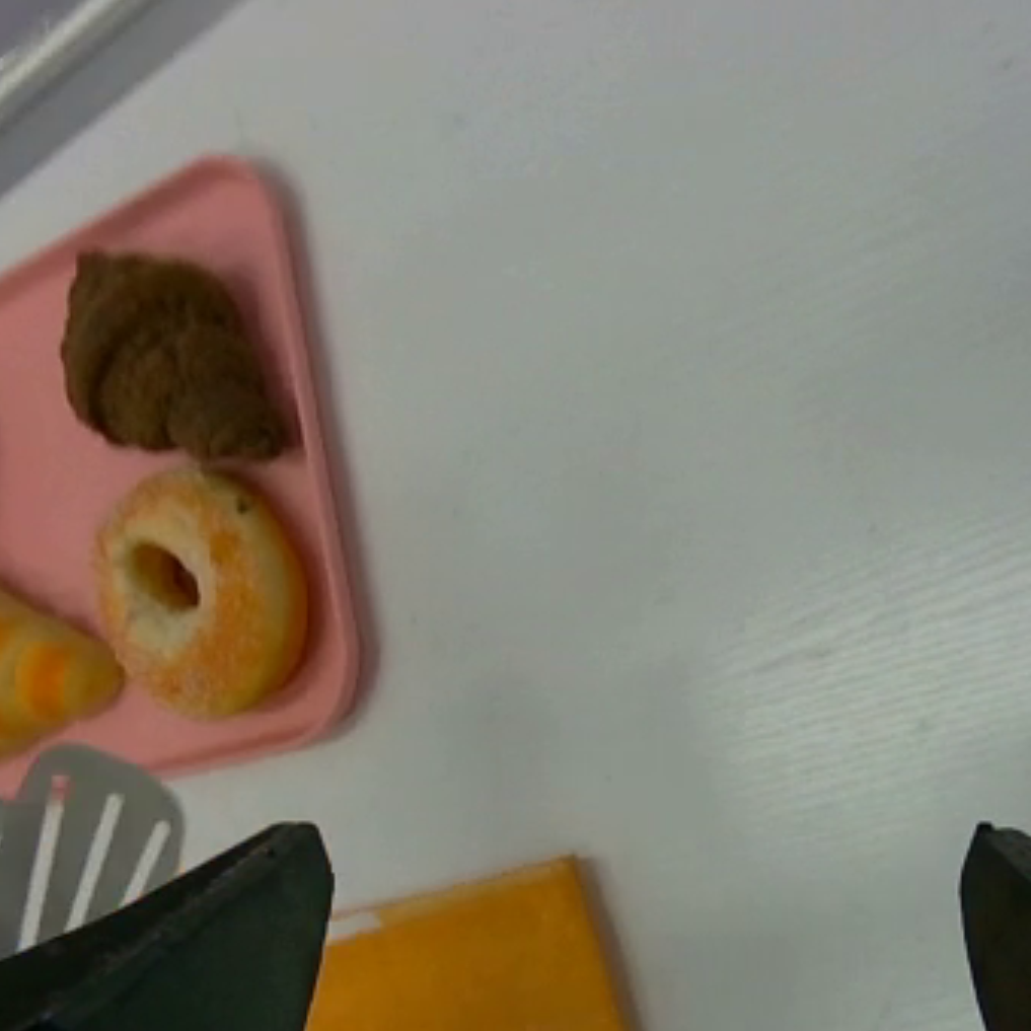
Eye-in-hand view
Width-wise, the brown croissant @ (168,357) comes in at 0.070 m.
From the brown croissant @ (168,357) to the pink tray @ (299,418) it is 0.048 m.
